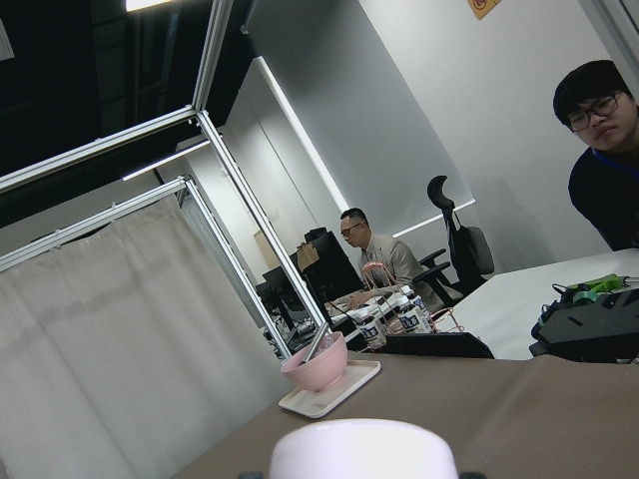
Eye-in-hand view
Which is nearer in depth, the point at 557,100 or the point at 206,243? Answer in a sentence.
Answer:
Measured from the camera, the closer of the point at 557,100 and the point at 206,243 is the point at 557,100.
Depth estimate for the point at 216,315, please. [meters] A rough figure will do. Answer in a sentence.
Answer:
The distance between the lens and the point at 216,315 is 2.0 m.
distance from camera to the point at 499,63, in meters? A rough figure will do. Answer in a sentence.
Answer:
Judging by eye, the point at 499,63 is 2.7 m from the camera.
